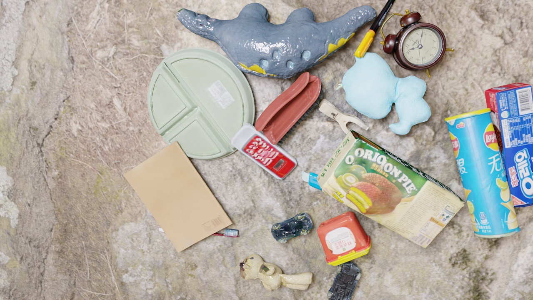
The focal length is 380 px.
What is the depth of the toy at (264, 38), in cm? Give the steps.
Edges: (177, 14), (373, 19)
Physical span across the view ≈ 35.1 cm
Span in pixels = √((373 − 177)² + (19 − 14)²) = 196 px
Depth = focal length × physical span / span in pixels = 380 × 35.1 / 196 = 68.1 cm
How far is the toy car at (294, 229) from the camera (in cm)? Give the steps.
Edges: (272, 236), (312, 220)
Physical span across the view ≈ 8.8 cm
Span in pixels = √((312 − 272)² + (236 − 220)²) = 43 px
Depth = focal length × physical span / span in pixels = 380 × 8.8 / 43 = 77.8 cm
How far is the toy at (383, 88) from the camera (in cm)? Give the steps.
Edges: (347, 70), (429, 118)
Physical span across the view ≈ 16.9 cm
Span in pixels = √((429 − 347)² + (118 − 70)²) = 95 px
Depth = focal length × physical span / span in pixels = 380 × 16.9 / 95 = 67.6 cm
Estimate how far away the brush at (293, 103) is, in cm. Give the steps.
Edges: (318, 78), (264, 135)
Physical span across the view ≈ 14.5 cm
Span in pixels = √((318 − 264)² + (135 − 78)²) = 79 px
Depth = focal length × physical span / span in pixels = 380 × 14.5 / 79 = 69.7 cm
